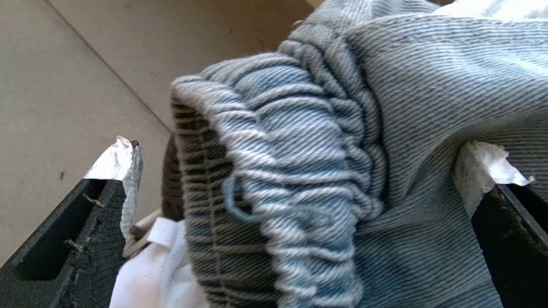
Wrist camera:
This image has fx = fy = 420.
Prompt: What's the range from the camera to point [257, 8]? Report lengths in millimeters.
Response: 657 mm

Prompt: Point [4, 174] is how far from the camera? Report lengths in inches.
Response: 22 in

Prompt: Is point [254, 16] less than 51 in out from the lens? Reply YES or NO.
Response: YES

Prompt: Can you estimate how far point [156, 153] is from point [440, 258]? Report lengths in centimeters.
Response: 52 cm

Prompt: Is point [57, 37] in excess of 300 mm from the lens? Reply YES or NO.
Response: YES

